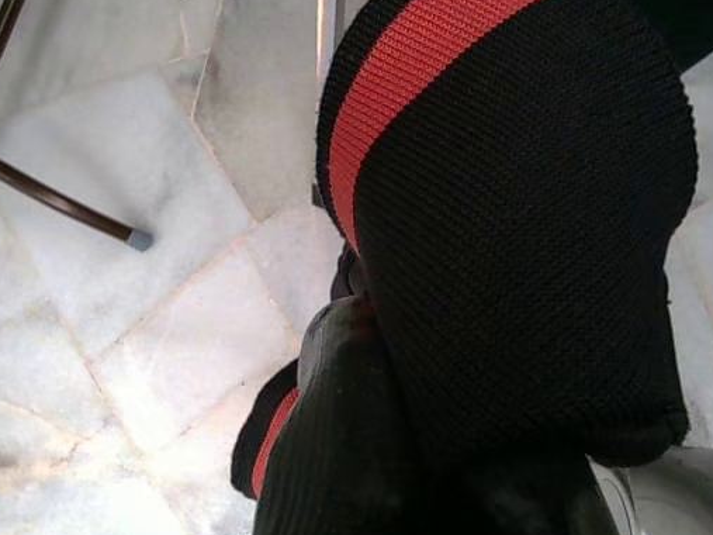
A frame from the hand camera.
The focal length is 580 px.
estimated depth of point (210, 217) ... 28.2 in
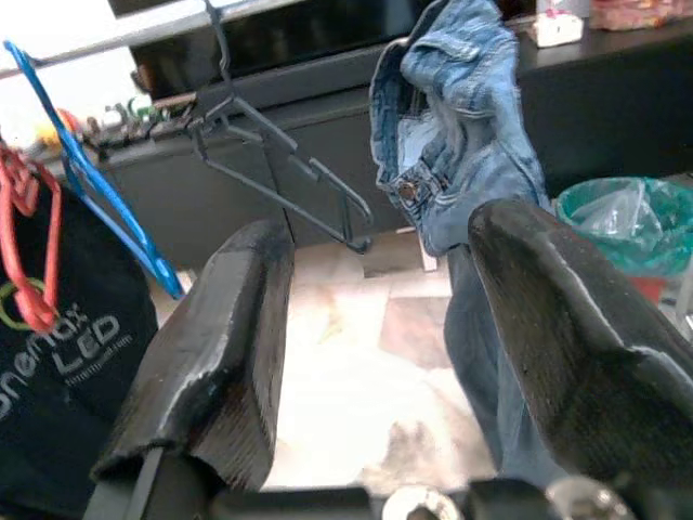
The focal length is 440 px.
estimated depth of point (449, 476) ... 33.1 in
